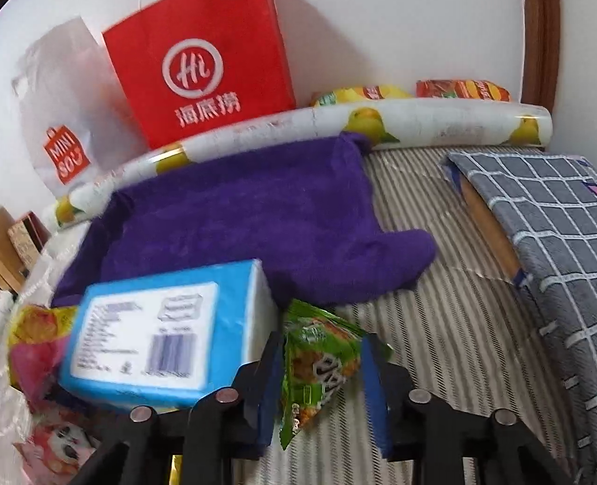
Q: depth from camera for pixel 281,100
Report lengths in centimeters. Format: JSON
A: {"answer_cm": 35.3}
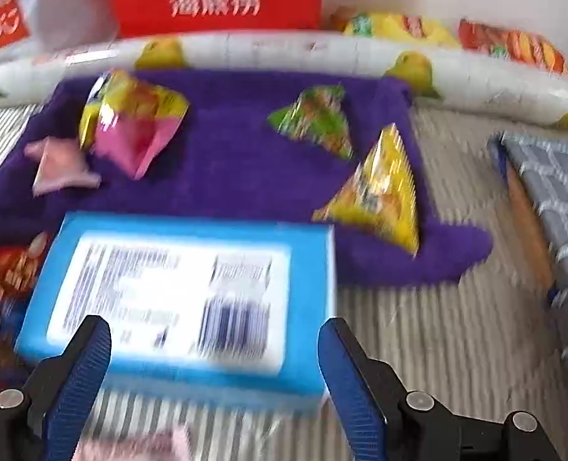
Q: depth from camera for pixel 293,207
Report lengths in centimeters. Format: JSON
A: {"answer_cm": 28.6}
